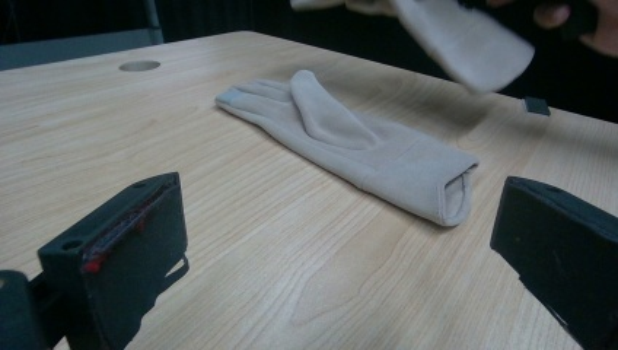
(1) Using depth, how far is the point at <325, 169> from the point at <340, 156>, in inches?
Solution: 0.6
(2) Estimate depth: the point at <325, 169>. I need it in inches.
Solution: 9.2
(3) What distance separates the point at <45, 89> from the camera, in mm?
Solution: 334
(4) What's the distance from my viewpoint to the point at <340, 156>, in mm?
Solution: 239
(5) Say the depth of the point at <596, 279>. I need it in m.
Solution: 0.062
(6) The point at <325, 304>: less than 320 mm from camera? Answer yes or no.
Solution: Yes.
